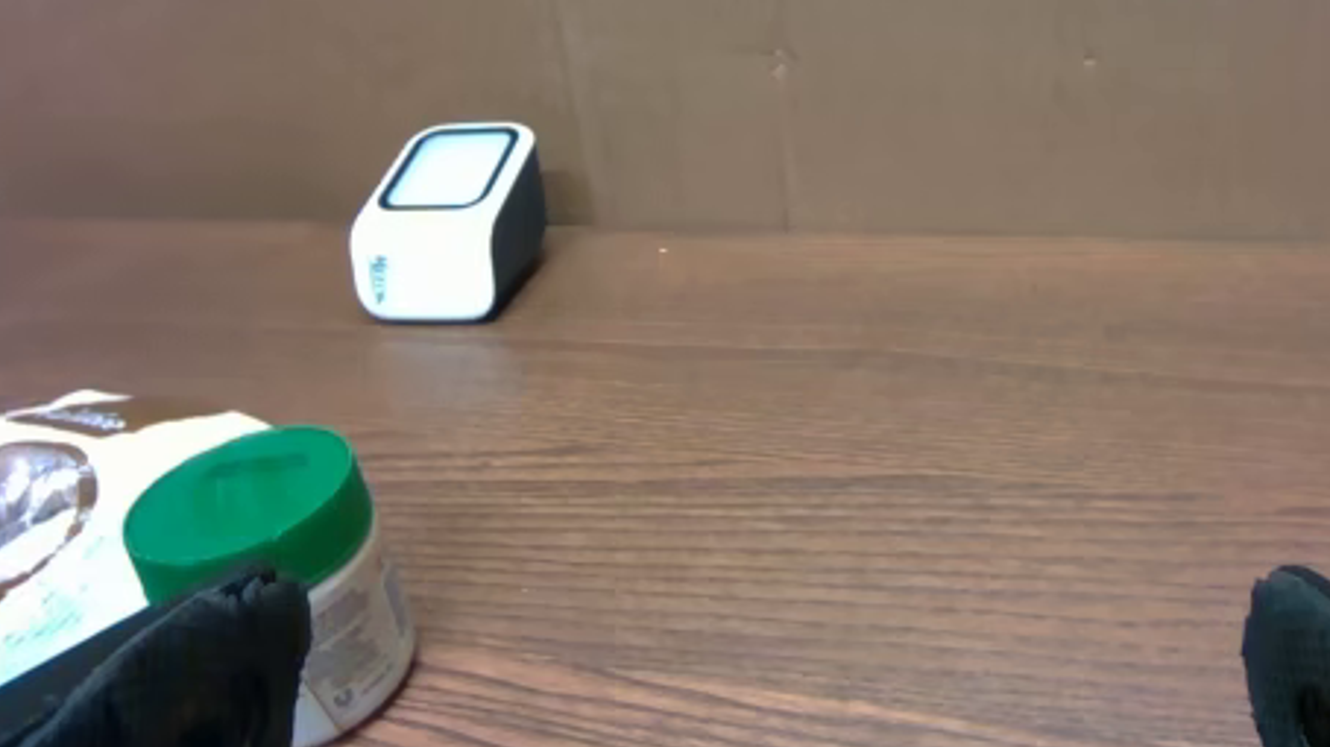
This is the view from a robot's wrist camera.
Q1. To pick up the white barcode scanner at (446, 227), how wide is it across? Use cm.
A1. The span of the white barcode scanner at (446, 227) from edge to edge is 11.1 centimeters.

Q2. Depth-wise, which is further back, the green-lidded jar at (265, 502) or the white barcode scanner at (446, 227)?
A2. Checking the green-lidded jar at (265, 502) against the white barcode scanner at (446, 227), the farther from the camera turns out to be the white barcode scanner.

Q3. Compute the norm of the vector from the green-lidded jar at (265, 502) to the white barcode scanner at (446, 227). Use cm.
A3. The green-lidded jar at (265, 502) and the white barcode scanner at (446, 227) sit about 28.2 centimeters from each other.

